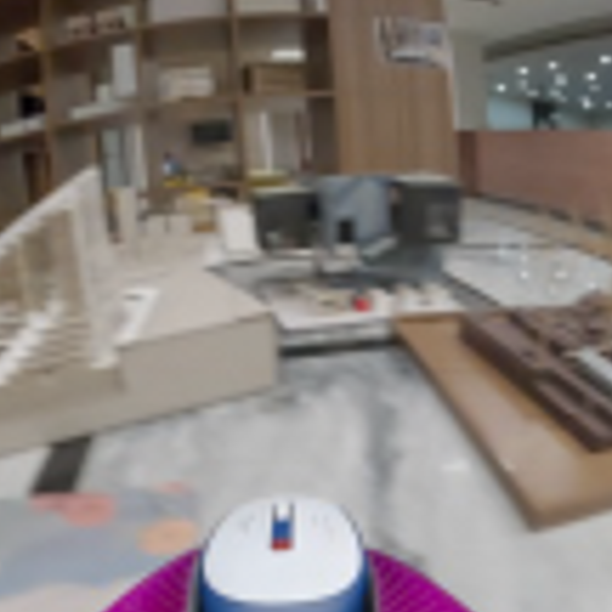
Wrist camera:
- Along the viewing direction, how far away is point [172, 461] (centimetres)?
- 40 centimetres
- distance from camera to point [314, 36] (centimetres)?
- 284 centimetres
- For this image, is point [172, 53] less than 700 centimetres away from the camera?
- yes
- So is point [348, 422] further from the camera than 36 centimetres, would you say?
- yes
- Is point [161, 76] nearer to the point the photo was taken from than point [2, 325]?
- no
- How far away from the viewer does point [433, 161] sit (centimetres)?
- 283 centimetres
